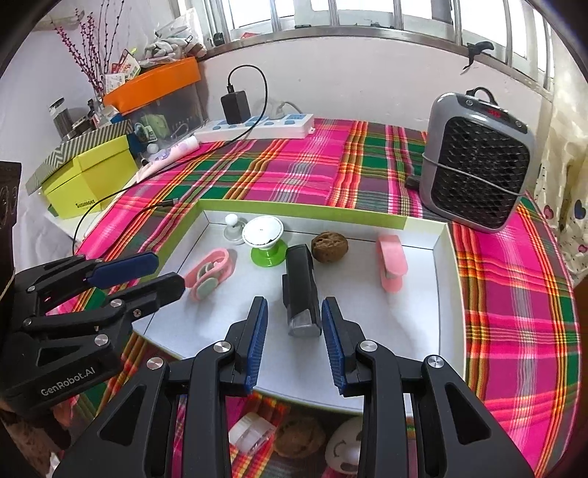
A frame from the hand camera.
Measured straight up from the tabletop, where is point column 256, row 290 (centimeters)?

Roughly 0.0 centimetres

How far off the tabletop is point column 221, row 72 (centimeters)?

Roughly 13.8 centimetres

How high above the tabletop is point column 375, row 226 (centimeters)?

Roughly 2.1 centimetres

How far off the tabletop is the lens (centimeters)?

Roughly 15.6 centimetres

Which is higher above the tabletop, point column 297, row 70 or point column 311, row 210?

Point column 297, row 70

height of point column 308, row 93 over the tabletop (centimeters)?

Roughly 4.7 centimetres

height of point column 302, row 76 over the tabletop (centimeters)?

Roughly 9.0 centimetres

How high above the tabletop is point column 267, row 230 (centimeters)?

Roughly 3.2 centimetres

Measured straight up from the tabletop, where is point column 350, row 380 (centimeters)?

Roughly 7.4 centimetres

